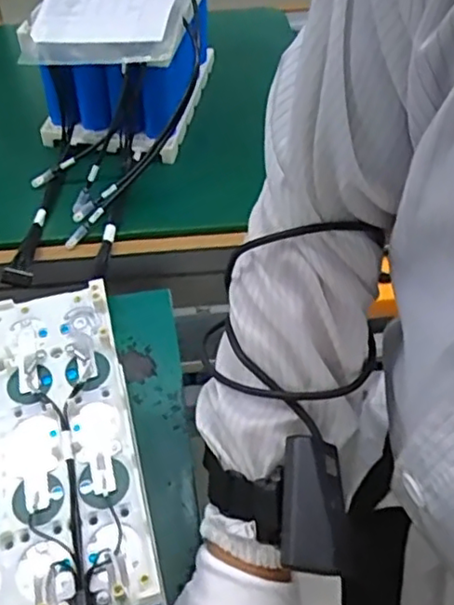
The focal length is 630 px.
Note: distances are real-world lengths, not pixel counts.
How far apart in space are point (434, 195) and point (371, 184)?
71mm

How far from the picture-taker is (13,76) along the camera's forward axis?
85.8 cm

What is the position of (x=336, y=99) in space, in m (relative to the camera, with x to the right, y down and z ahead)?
(0.056, -0.103, 0.317)

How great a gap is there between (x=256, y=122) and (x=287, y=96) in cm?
65.9

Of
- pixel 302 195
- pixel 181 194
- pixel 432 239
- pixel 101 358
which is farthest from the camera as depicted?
pixel 181 194

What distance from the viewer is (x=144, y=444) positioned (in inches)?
23.61

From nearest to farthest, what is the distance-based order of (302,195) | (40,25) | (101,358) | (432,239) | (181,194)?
(432,239) < (302,195) < (101,358) < (40,25) < (181,194)

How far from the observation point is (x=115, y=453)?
0.432 m

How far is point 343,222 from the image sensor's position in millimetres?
387

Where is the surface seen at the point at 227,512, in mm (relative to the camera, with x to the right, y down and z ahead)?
(0, 125, 397)

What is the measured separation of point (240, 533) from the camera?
38.3cm

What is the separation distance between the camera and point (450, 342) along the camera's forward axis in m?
0.299

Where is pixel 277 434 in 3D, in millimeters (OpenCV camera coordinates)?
(30, 77, 389)

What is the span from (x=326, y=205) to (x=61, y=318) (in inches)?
9.39

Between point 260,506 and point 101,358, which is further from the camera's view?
point 101,358

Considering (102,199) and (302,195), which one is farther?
(102,199)

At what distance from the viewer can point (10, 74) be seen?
86.3cm

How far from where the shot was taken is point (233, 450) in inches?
15.76

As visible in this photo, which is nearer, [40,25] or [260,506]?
[260,506]

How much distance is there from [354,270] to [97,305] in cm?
20.4

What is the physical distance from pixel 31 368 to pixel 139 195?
32.3 cm

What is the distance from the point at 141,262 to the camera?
0.704 metres

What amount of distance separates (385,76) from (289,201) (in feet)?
0.332
